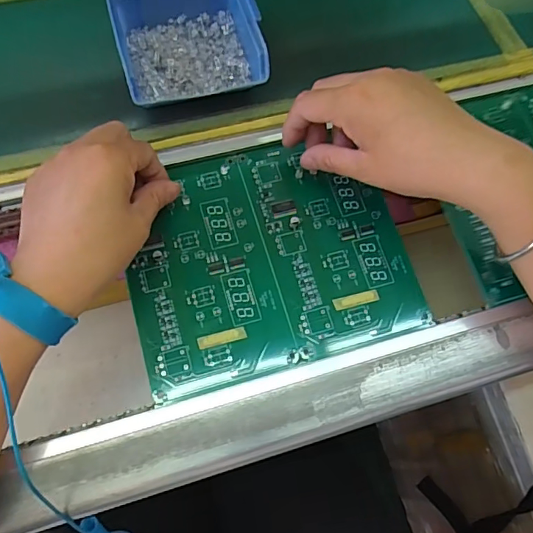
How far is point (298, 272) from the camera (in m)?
0.36
